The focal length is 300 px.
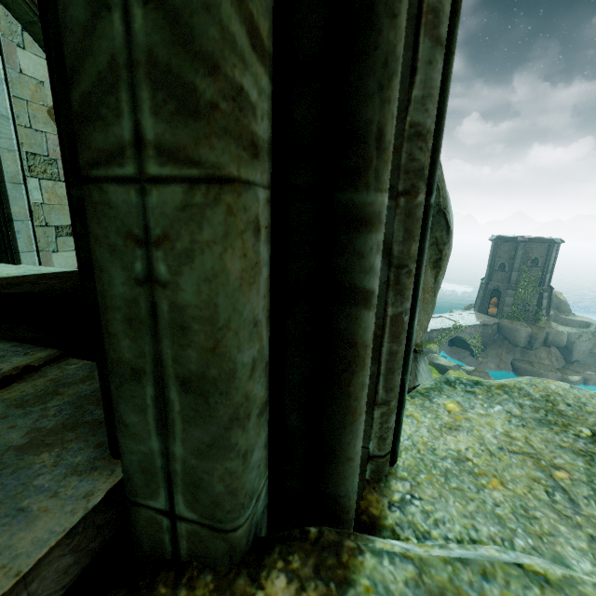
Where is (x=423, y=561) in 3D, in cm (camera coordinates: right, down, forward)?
(26, 55, 63)

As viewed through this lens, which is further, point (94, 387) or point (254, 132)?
point (94, 387)

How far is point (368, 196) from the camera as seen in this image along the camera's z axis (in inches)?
20.6

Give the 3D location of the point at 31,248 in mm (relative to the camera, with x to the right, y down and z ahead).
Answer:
(-7603, -1420, 8492)

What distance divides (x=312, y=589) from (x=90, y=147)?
875mm

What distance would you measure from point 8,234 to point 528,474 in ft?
37.1

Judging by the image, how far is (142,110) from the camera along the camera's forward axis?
43 centimetres

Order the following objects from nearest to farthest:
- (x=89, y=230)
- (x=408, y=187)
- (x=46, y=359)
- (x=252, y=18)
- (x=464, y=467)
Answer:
(x=252, y=18)
(x=89, y=230)
(x=408, y=187)
(x=464, y=467)
(x=46, y=359)

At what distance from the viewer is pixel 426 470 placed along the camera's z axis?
100 cm

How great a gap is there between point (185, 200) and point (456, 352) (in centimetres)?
4236

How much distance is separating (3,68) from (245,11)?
11.6m

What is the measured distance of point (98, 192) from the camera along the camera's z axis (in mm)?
486

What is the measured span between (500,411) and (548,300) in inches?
1723

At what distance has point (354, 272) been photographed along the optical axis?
1.83ft

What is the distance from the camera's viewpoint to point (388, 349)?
85 cm

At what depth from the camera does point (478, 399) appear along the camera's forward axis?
1.34 metres

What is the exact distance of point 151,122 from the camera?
17.1 inches

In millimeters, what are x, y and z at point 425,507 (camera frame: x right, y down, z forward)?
(373, 617, 875)

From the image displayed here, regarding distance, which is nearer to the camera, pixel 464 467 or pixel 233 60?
pixel 233 60

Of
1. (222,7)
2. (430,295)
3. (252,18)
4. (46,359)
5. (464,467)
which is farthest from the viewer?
(430,295)

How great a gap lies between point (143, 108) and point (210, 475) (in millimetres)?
631

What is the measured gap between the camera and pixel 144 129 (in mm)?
439

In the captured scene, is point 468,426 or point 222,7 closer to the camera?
point 222,7
